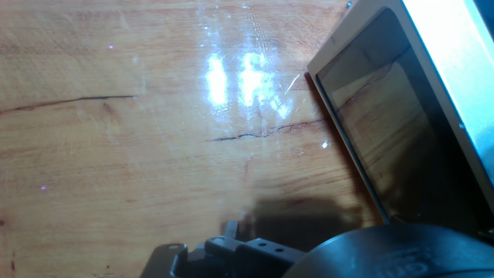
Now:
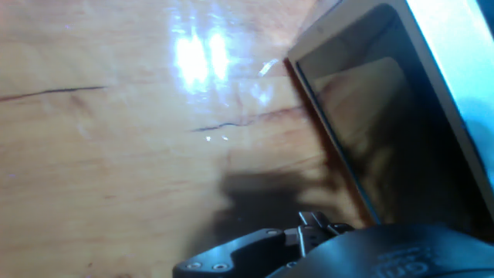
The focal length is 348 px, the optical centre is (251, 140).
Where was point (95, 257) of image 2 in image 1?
[113, 260]
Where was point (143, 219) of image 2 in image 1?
[161, 225]
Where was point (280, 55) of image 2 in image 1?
[302, 70]
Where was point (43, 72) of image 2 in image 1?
[80, 81]
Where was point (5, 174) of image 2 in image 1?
[37, 174]
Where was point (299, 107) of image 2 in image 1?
[318, 121]
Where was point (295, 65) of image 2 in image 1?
[314, 78]
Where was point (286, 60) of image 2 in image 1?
[307, 74]
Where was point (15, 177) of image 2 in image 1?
[46, 177]
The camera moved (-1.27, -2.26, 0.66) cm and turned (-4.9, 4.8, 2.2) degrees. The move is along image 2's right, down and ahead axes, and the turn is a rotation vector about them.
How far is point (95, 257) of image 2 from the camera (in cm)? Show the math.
In image 1: (113, 260)
Lens distortion: small
Corrected for the turn = (113, 260) rotated by (4.9, -4.8, -2.2) degrees = (87, 237)
Disparity in y = 237 − 257 = -20 px
Pixels from centre = 237 − 140 = 97 px
Depth = (focal length × move down − pixels from centre × move ahead) ÷ disparity = (348 × (-2.26) − 97 × 0.66) ÷ (-20) = (-786.48 − 64.02) ÷ (-20) = -850.5 ÷ (-20) = 42.5 cm
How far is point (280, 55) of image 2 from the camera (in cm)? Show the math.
In image 1: (302, 70)
Lens distortion: small
Corrected for the turn = (302, 70) rotated by (4.9, -4.8, -2.2) degrees = (270, 38)
Disparity in y = 38 − 55 = -17 px
Pixels from centre = 38 − 140 = -102 px
Depth = (focal length × move down − pixels from centre × move ahead) ÷ disparity = (348 × (-2.26) − (-102) × 0.66) ÷ (-17) = (-786.48 − (-67.32)) ÷ (-17) = -719.16 ÷ (-17) = 42.3 cm
